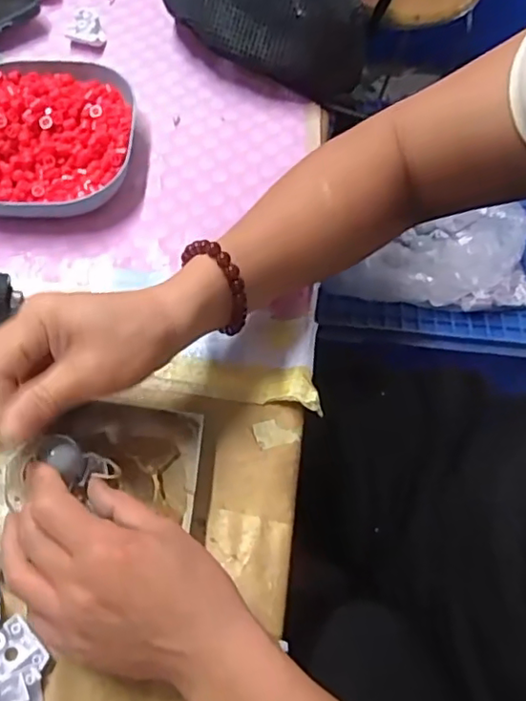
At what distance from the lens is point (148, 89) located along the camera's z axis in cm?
49.2

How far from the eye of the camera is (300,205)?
357 millimetres

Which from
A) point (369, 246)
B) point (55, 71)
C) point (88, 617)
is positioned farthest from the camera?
point (55, 71)

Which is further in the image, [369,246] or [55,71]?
[55,71]

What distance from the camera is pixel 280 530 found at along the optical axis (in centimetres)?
34.5

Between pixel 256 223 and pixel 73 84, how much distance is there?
220 millimetres

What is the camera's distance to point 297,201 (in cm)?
35.7

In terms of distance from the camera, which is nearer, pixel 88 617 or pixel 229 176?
pixel 88 617

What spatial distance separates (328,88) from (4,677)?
470 millimetres

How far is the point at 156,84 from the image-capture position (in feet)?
1.628

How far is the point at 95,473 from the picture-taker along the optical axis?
30.1 cm

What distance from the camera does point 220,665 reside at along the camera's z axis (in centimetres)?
24.3

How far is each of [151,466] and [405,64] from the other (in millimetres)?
1630

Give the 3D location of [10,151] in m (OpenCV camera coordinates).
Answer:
(-0.194, -0.150, 0.421)

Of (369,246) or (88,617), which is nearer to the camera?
(88,617)

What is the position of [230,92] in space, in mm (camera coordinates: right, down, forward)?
(-34, -213, 500)

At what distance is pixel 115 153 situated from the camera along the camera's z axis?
416mm

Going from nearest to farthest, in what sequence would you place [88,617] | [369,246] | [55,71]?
1. [88,617]
2. [369,246]
3. [55,71]

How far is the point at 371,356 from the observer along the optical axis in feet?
2.855

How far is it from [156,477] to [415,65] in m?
1.671

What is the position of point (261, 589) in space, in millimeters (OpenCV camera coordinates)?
(-5, 134, 327)

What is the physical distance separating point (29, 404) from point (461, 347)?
0.752m

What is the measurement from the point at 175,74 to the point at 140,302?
0.995 ft
